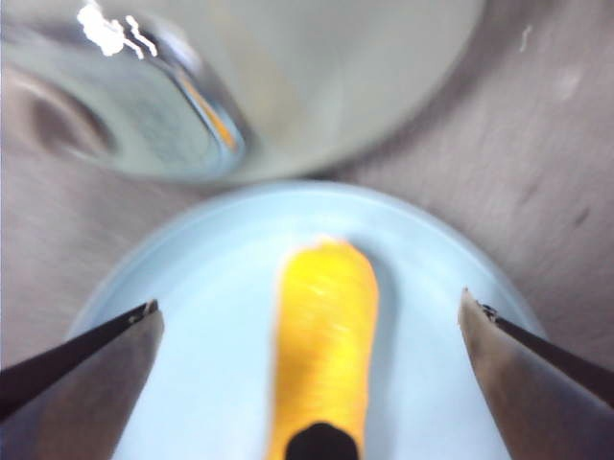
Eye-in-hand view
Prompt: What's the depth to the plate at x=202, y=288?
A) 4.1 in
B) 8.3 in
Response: B

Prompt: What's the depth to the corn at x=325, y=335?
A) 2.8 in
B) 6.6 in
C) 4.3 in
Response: B

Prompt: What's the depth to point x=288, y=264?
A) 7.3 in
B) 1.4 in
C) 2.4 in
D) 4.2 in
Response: A

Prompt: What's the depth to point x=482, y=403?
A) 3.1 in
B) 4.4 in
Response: B

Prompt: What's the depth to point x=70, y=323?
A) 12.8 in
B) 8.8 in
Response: B

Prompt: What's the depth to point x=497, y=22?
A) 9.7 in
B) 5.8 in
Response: A

